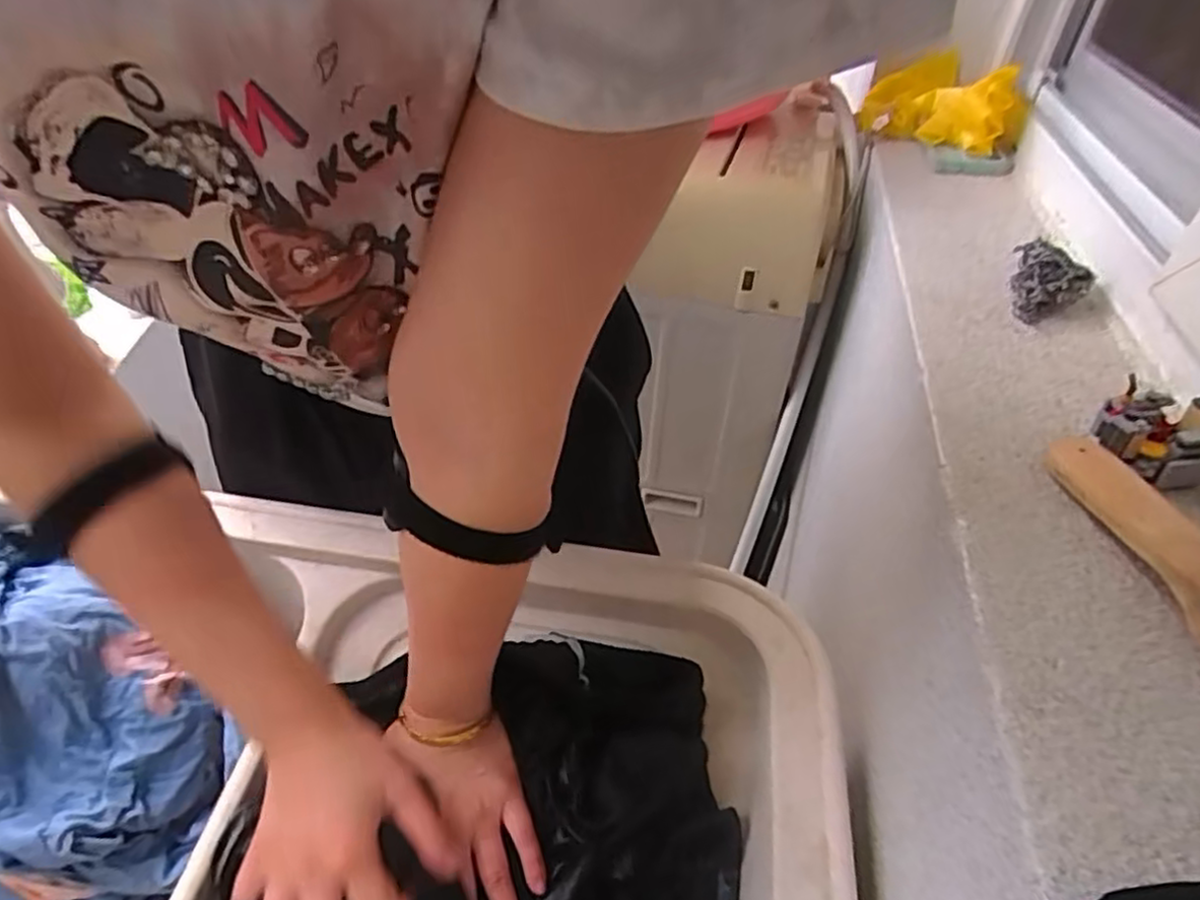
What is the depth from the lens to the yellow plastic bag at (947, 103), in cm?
75.2
